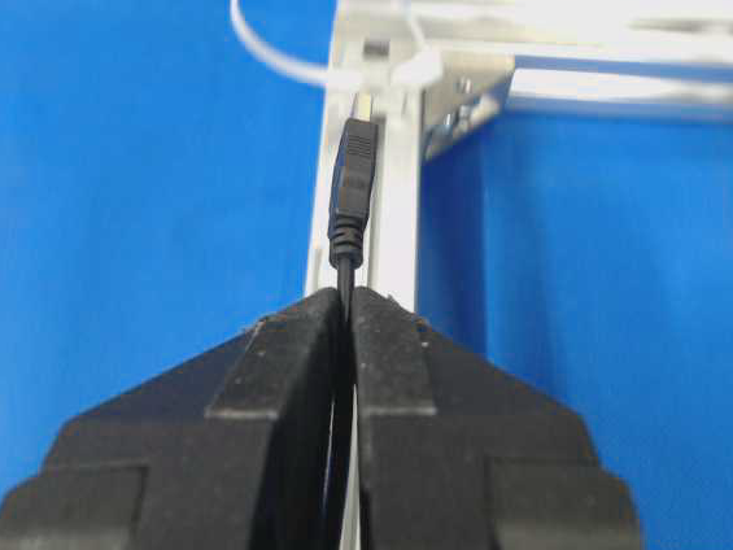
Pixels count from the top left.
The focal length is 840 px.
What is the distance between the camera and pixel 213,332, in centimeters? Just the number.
24.3
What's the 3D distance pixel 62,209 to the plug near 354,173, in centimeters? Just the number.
13.2
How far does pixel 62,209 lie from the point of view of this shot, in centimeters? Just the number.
26.5
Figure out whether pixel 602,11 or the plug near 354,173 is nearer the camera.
plug near 354,173
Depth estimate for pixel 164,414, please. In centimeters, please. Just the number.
8.4
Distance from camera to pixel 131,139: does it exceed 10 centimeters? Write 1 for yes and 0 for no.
1
